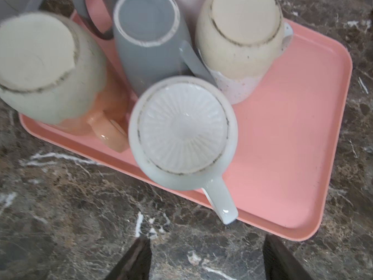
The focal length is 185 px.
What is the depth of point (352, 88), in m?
0.28
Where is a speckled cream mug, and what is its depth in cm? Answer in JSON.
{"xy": [242, 32], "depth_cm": 16.2}
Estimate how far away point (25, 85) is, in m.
0.14
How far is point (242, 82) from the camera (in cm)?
19.4
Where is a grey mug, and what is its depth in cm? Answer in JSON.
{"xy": [147, 34], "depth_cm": 14.6}
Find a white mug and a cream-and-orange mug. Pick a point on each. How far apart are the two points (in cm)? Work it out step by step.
White mug: at (183, 132), depth ≈ 14.8 cm
Cream-and-orange mug: at (36, 66), depth ≈ 14.0 cm
Difference across the image ≈ 12.0 cm
Depth difference = 14.8 - 14.0 = 0.8 cm
Total distance = √(difference across the image² + depth difference²) = √(12.0² + 0.8²) = 12.0 cm
